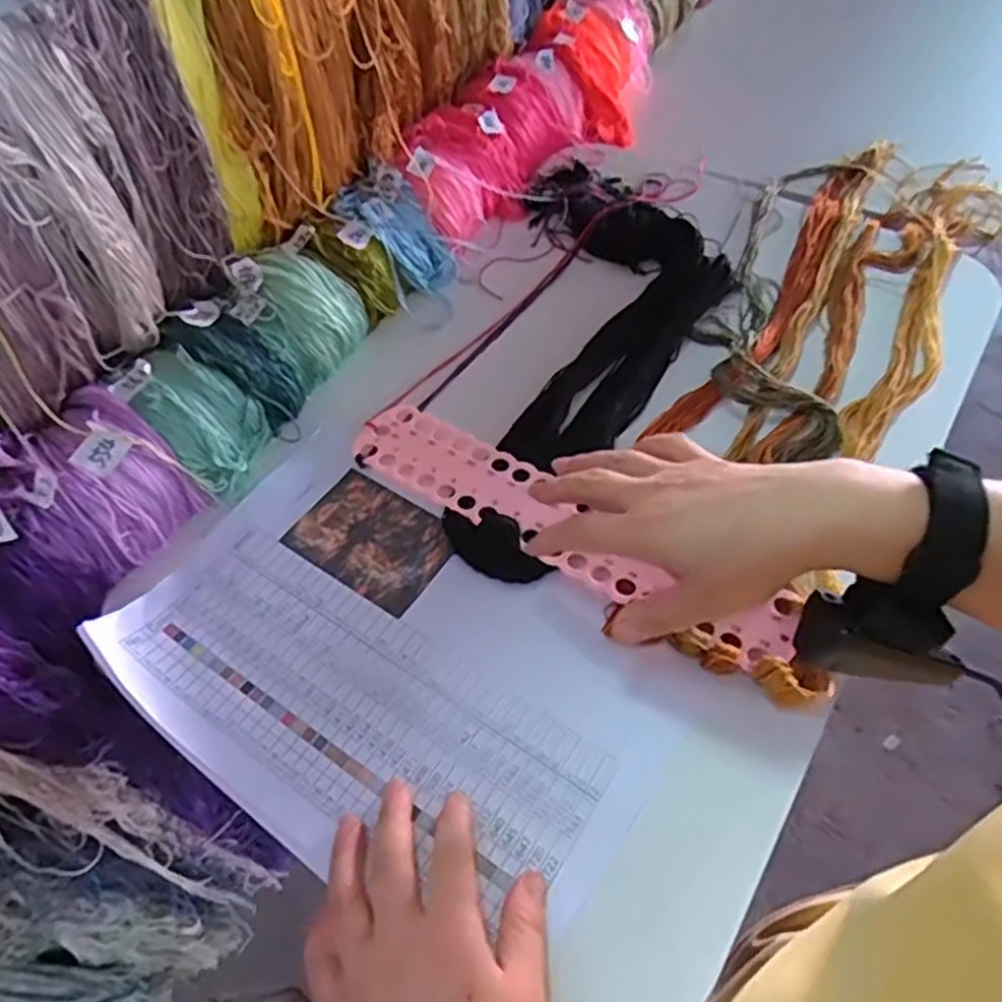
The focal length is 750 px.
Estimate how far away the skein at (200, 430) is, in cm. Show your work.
Endpoints: (147, 357), (251, 462)
Actual span: about 9.1 cm
Apparent span = sqrt((251 - 147)^2 + (462 - 357)^2) = 148 px
Depth = focal length * actual span / apparent span = 750 * 9.1 / 148 = 46.1 cm
